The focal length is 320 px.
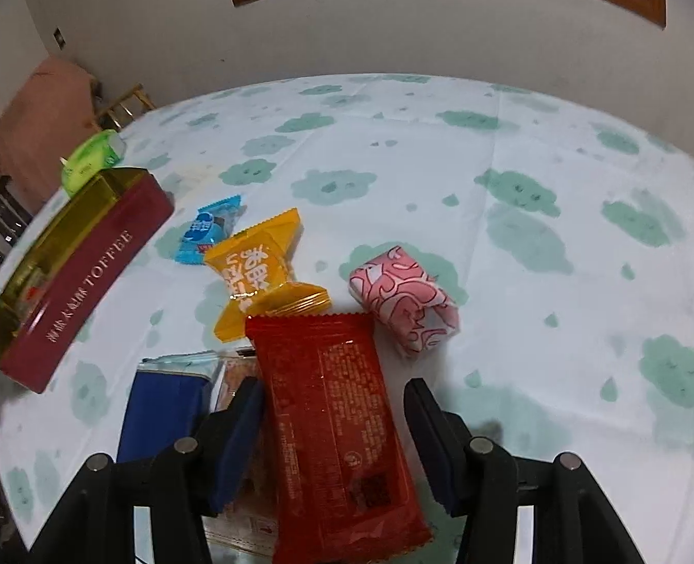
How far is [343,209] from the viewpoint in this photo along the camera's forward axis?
21.9cm

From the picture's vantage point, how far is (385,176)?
0.234 m

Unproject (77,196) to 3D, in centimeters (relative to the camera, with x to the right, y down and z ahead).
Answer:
(-34.3, -11.7, 28.5)

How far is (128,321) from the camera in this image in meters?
0.196

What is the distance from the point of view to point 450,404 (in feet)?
0.421

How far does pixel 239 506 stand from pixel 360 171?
0.237m

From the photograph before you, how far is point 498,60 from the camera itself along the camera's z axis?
0.740 meters

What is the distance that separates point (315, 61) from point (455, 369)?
4.136 feet

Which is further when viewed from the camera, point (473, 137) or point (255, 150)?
point (255, 150)

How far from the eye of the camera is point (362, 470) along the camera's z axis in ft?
0.314

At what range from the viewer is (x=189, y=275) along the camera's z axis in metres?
0.210

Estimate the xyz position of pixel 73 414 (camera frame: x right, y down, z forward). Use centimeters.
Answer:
(-20.3, 9.6, 15.3)

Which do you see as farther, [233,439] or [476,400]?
[476,400]

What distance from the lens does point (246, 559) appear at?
96mm

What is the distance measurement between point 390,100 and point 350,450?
361mm

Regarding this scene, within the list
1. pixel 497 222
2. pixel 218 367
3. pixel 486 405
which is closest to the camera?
pixel 486 405

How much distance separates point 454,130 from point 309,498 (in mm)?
303

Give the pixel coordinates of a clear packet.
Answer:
(235, 367)

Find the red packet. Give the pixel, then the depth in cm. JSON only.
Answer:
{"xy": [333, 437], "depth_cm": 10.2}
